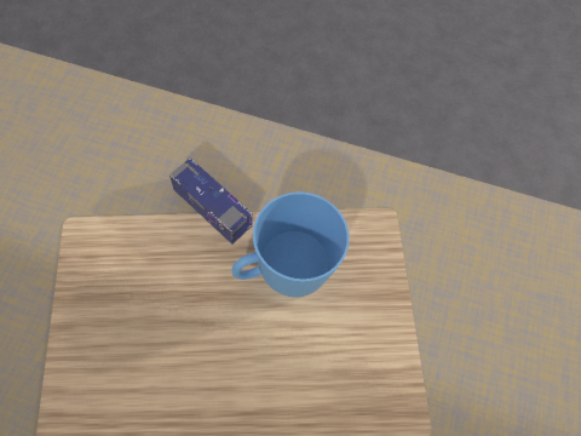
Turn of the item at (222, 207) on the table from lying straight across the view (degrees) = 43
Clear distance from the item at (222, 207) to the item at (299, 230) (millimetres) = 23
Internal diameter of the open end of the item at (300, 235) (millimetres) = 93
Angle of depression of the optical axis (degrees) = 66
